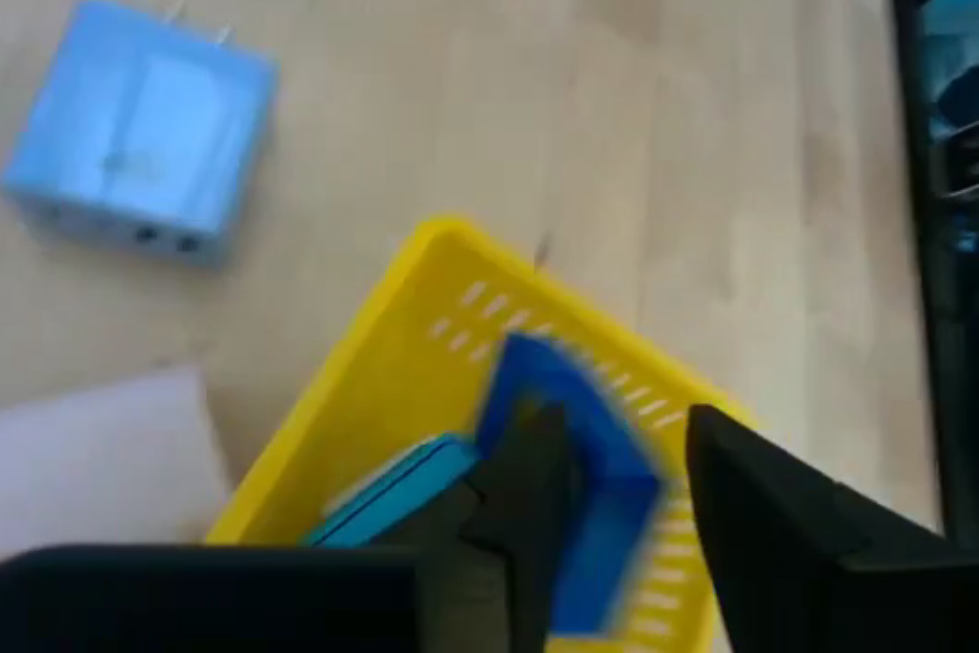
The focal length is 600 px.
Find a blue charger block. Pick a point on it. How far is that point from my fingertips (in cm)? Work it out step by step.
Where the fingertips would meet: at (625, 429), depth ≈ 11.0 cm
Blue charger block: at (127, 172), depth ≈ 14.3 cm
Forward = object depth - fingertip depth = 14.3 - 11.0 = 3.3 cm
Right of the fingertips ≈ -11.6 cm
Down from the fingertips ≈ -5.6 cm
Distance = √(forward² + right² + down²) = √(3.3² + (-11.6)² + (-5.6)²) = 13.3 cm
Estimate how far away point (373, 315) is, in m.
0.129
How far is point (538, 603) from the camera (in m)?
0.069
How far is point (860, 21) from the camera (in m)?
0.391
